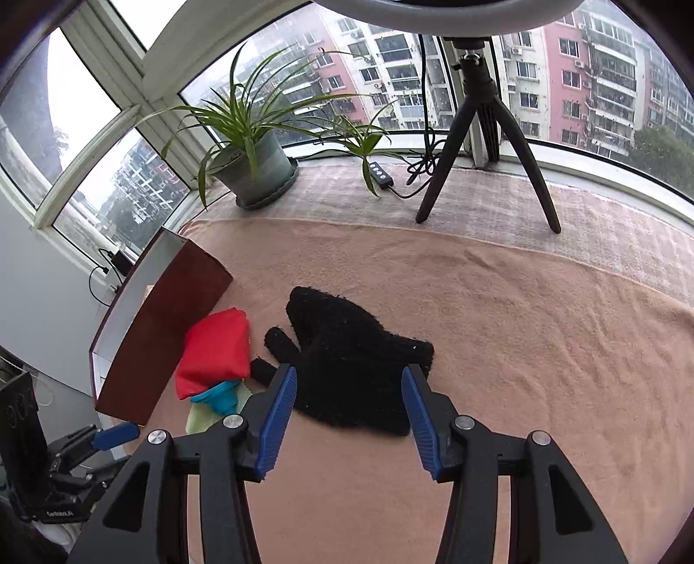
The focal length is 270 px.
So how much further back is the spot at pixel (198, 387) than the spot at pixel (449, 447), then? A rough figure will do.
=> 19 centimetres
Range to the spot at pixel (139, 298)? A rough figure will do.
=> 41 centimetres
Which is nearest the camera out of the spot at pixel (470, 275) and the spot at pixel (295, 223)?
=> the spot at pixel (470, 275)
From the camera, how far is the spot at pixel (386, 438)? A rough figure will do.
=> 21 centimetres
